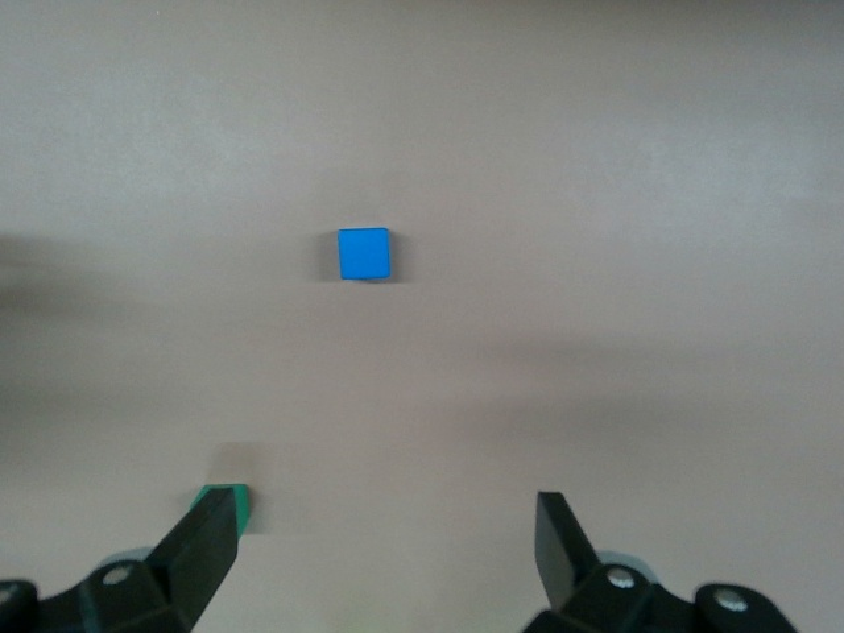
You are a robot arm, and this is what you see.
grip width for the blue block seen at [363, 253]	5 cm.
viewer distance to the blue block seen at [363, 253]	51 cm.
